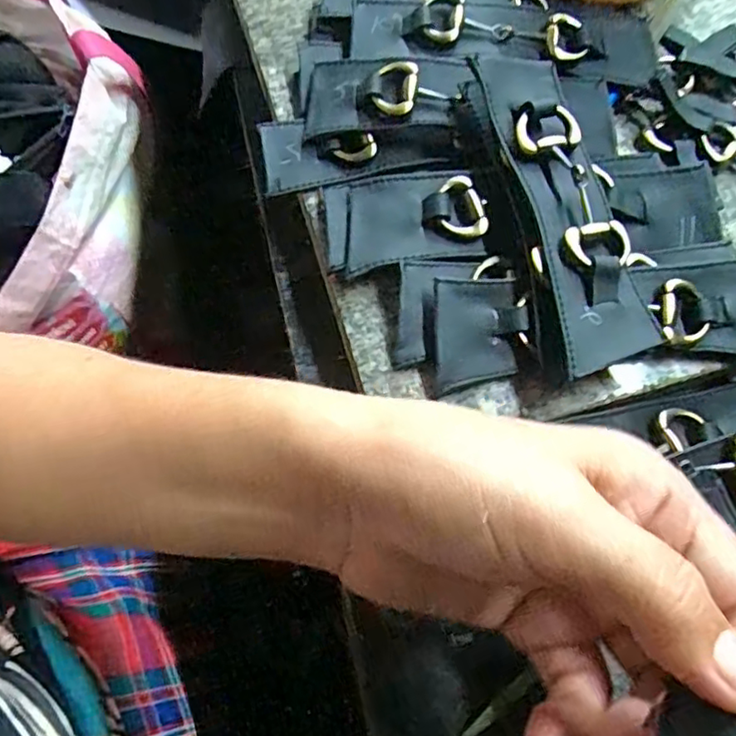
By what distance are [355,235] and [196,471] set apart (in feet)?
0.362

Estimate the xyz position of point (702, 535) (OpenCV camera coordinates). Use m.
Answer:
(0.082, 0.041, 0.154)

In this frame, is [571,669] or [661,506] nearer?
[661,506]

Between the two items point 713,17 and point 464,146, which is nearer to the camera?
point 464,146

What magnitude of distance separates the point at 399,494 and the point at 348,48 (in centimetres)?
21.7

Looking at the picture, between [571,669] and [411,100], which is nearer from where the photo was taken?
[571,669]

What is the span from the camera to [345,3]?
11.50 inches

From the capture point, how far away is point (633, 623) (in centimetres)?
13.4

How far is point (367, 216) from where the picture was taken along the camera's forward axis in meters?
0.250

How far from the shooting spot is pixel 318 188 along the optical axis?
0.872 ft

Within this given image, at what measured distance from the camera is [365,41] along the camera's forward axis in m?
0.281

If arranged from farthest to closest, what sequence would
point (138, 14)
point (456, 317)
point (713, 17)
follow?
point (138, 14), point (713, 17), point (456, 317)

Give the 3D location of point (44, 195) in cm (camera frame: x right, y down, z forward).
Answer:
(-17.6, -9.4, 34.3)

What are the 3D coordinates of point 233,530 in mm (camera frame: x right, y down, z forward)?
(-42, 51, 198)

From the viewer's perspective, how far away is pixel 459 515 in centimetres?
14.4

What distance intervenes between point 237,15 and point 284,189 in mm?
119

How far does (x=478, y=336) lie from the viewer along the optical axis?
23.3 cm

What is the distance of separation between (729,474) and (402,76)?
205 mm

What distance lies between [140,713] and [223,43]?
13.10 inches

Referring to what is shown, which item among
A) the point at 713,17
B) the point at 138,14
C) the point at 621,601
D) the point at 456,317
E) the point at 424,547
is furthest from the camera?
the point at 138,14

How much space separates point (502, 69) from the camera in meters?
0.251

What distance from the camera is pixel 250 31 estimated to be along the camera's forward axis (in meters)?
0.305

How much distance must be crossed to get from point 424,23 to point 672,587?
0.253 meters
